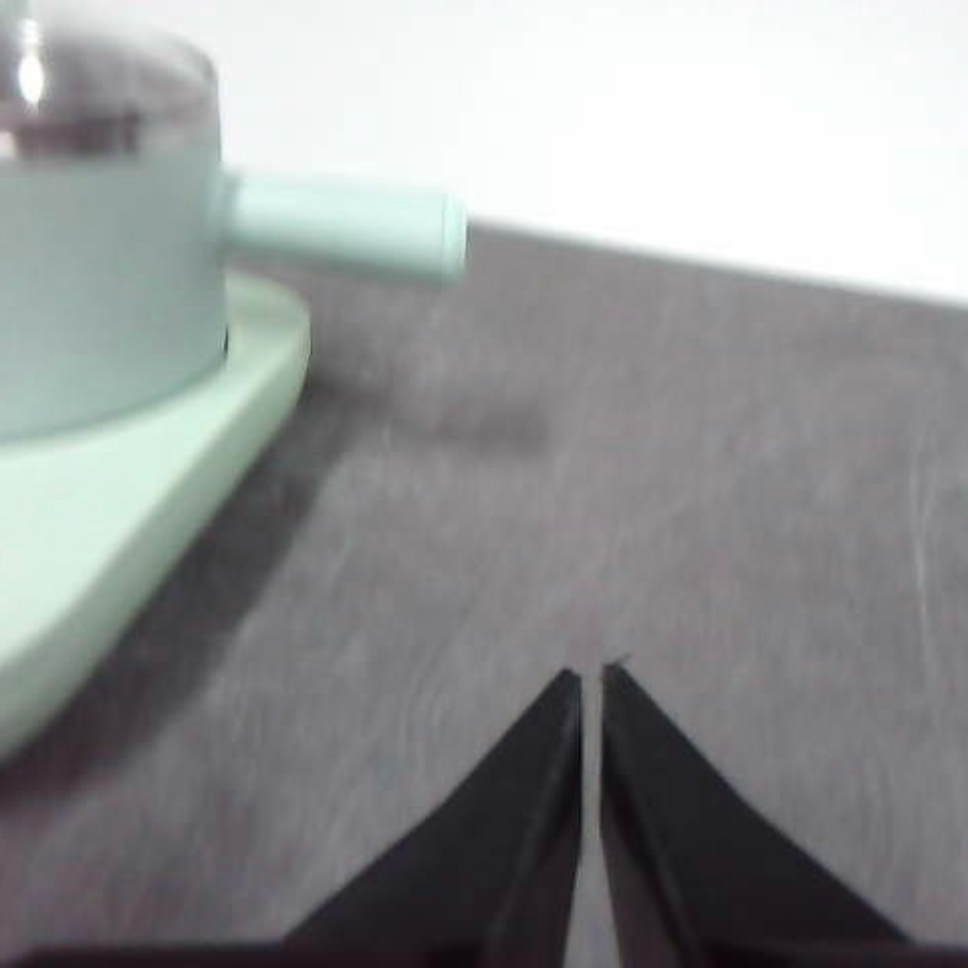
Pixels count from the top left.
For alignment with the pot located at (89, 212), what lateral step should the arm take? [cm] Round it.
It comes to 14 cm left.
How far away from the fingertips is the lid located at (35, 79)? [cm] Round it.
approx 29 cm
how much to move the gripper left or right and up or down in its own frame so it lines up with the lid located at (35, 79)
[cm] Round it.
It's 18 cm left and 9 cm up.
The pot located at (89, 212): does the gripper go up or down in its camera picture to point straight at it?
Camera frame says up.
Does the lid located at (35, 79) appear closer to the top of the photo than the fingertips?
Yes.
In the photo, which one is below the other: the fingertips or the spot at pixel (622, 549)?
In the photo, the fingertips are below the spot at pixel (622, 549).
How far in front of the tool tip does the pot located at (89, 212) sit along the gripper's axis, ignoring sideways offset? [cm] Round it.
16 cm along the approach axis.
